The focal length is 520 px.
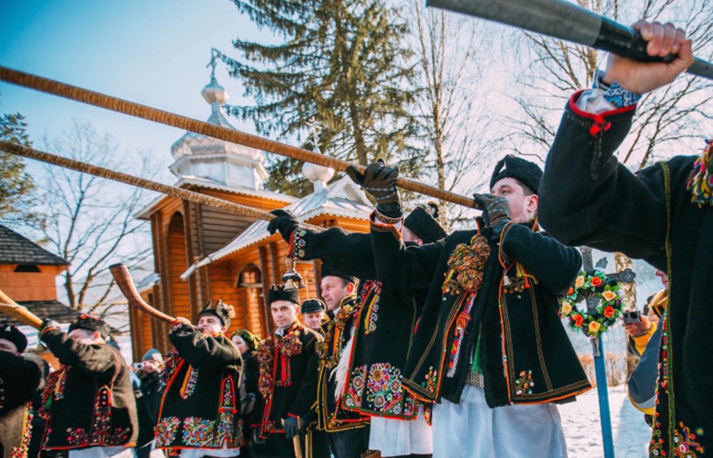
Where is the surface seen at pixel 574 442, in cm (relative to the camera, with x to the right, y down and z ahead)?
(243, 239, 586)

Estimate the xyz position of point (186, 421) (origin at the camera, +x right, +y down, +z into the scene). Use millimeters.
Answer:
(-1583, 1801, 4895)

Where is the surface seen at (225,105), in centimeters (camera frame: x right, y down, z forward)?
(-440, -415, 1767)

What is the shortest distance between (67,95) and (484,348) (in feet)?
6.48

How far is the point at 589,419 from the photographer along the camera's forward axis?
697cm

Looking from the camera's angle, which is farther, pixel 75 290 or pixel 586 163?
pixel 75 290

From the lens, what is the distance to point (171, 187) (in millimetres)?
2875

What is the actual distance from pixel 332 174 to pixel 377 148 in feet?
7.99

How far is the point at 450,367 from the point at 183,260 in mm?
16326

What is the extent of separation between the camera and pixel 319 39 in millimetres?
17250

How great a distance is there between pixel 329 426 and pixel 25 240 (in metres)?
17.7

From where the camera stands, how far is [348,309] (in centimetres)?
390

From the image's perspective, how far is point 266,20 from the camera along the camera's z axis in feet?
54.7

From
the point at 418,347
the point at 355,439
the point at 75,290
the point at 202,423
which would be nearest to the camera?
the point at 418,347

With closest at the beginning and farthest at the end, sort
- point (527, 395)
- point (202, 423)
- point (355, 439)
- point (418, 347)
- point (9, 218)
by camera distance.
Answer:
point (527, 395) → point (418, 347) → point (355, 439) → point (202, 423) → point (9, 218)

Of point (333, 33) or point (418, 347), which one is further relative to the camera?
point (333, 33)

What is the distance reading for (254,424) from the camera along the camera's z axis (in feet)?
17.1

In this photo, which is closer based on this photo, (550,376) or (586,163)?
(586,163)

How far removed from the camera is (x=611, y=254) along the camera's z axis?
8570 millimetres

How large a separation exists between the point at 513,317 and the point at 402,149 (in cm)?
1387

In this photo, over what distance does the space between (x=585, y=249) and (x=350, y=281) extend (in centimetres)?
196

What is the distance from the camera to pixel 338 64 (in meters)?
16.7

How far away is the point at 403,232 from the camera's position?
12.2 ft
